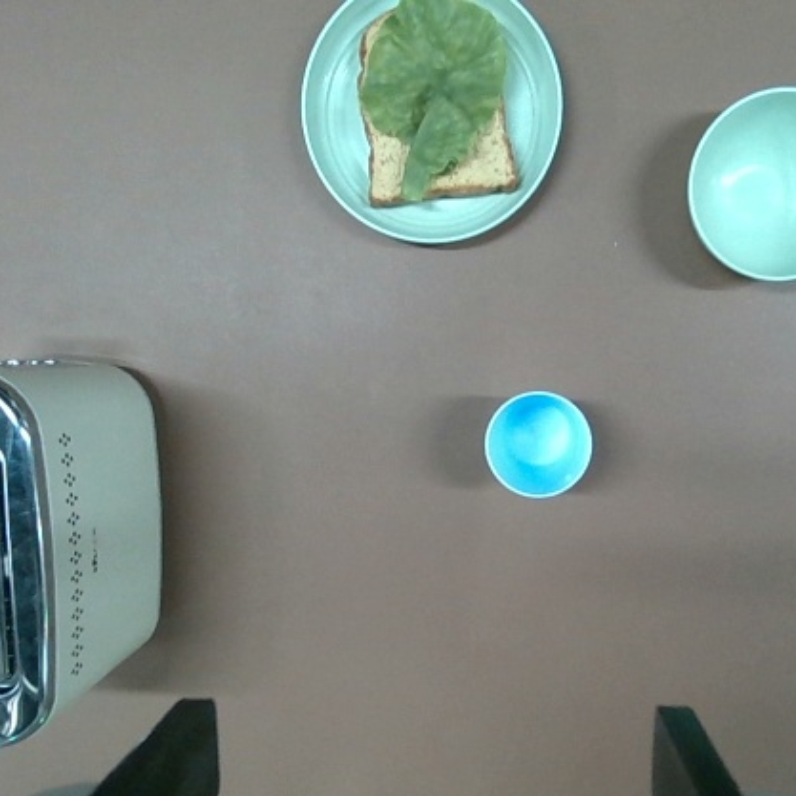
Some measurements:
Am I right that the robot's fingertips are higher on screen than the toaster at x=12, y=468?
No
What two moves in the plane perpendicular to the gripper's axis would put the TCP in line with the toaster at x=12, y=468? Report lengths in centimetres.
28.1cm to the left, 3.5cm up
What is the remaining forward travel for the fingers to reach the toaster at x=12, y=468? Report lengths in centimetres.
Approx. 29.3cm
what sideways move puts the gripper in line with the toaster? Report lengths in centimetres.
28.1cm to the left
